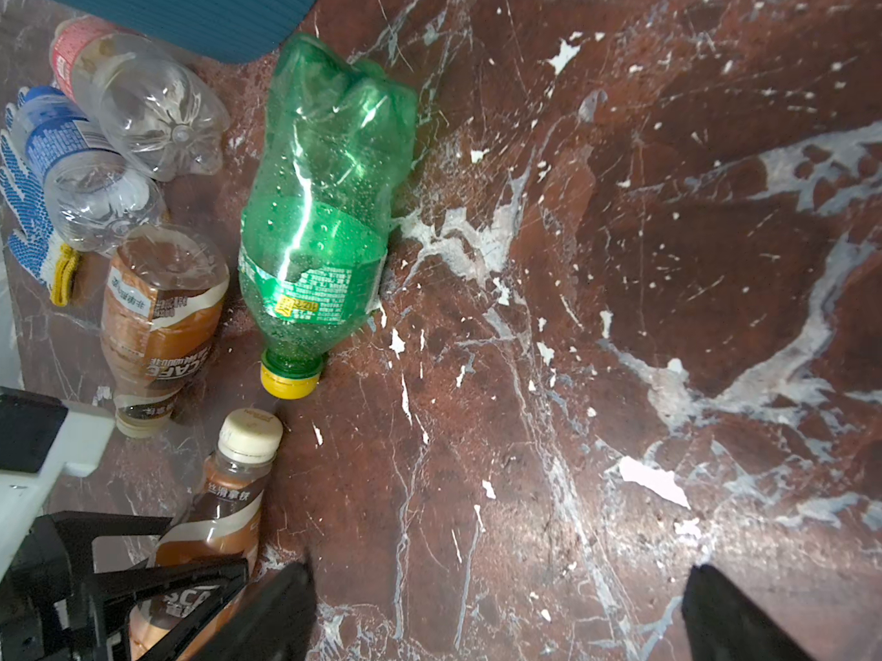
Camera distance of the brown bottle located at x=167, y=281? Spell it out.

Twenty-four centimetres

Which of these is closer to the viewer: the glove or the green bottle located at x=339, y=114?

The green bottle

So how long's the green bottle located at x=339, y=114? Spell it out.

Sixteen centimetres

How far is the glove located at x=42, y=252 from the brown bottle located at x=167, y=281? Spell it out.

Thirty-four centimetres

